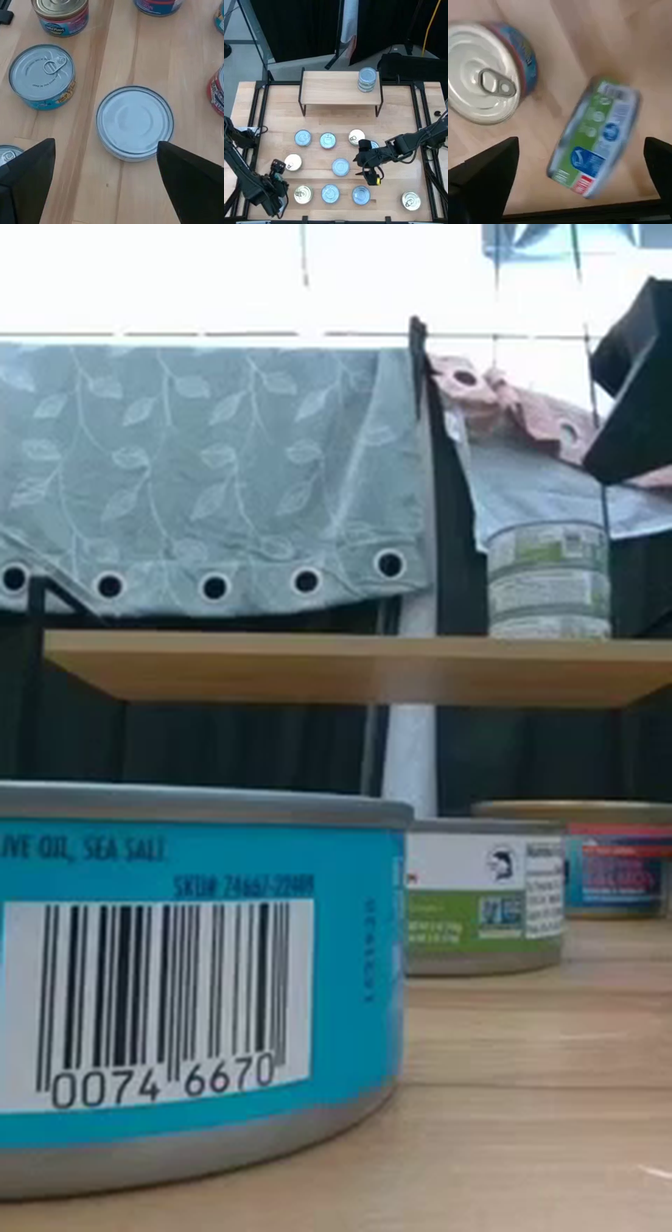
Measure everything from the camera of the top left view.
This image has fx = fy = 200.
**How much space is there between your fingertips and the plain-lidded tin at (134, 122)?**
approx. 12.2 cm

